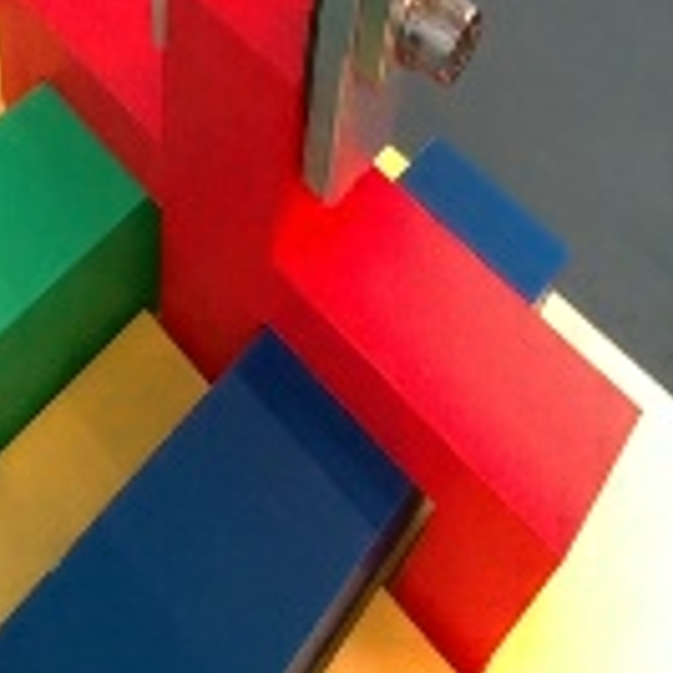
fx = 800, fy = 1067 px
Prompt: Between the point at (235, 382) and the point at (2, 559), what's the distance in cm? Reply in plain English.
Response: Looks like 5.6cm.

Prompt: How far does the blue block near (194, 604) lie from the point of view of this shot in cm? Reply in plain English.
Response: About 13.5cm.

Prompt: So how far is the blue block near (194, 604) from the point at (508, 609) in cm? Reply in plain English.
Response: Straight line: 5.6cm.

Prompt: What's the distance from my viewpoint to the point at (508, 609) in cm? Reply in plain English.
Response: Roughly 15.1cm.

